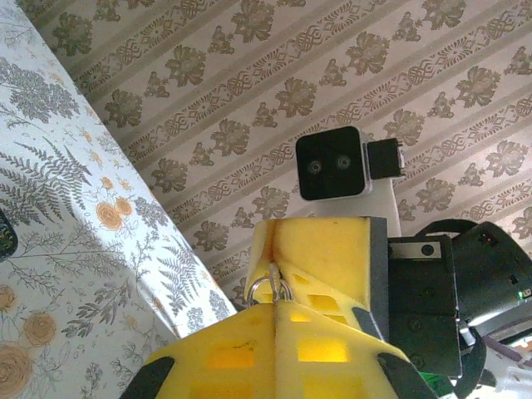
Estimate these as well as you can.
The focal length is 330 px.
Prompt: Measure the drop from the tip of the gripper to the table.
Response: The tips are 23.8 centimetres up.

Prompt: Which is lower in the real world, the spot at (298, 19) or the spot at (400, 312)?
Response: The spot at (400, 312) is lower.

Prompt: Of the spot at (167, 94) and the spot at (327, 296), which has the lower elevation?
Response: It's the spot at (167, 94).

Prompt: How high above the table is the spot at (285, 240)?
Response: Its height is 24.8 centimetres.

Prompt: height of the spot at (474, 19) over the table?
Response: It's 59.4 centimetres up.

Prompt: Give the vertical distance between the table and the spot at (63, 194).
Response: Its height is 0.0 centimetres.

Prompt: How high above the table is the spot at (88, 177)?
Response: Its height is 0.0 centimetres.

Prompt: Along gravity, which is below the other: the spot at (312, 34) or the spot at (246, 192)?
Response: It's the spot at (246, 192).

